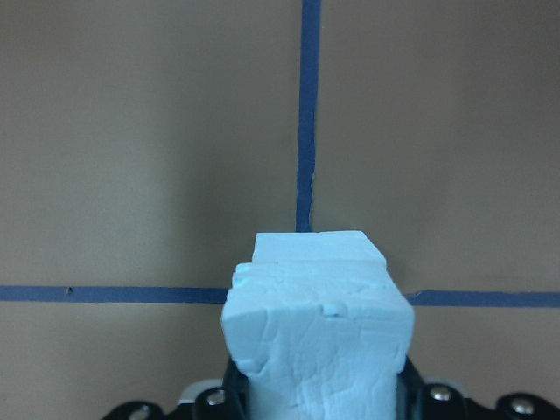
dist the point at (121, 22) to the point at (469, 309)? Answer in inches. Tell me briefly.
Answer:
Roughly 10.1in in a straight line.
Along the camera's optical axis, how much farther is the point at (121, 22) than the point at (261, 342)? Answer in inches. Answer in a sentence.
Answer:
The point at (121, 22) is farther by 3.2in.
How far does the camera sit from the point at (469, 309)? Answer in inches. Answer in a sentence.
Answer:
The point at (469, 309) sits about 9.6in away.
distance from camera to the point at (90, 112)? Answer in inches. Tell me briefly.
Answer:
About 8.8in from the camera.
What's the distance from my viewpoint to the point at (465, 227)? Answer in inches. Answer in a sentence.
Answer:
I'd say 9.2in.
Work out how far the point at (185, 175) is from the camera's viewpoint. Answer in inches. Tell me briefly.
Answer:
9.0in.
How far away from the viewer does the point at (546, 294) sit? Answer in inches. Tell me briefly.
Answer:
Somewhere near 9.5in.
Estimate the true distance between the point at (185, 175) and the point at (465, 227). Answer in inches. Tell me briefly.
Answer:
Straight line: 6.4in.
